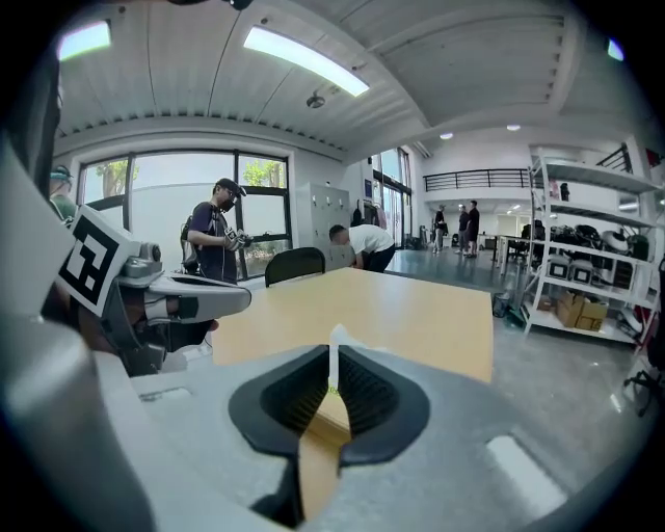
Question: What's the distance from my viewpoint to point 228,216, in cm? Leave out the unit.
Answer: 205.0

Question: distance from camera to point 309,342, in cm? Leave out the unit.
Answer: 41.1

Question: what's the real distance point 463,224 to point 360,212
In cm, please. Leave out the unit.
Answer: 342.8

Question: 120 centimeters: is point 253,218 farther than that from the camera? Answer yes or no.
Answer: yes

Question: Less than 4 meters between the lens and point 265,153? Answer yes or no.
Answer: yes

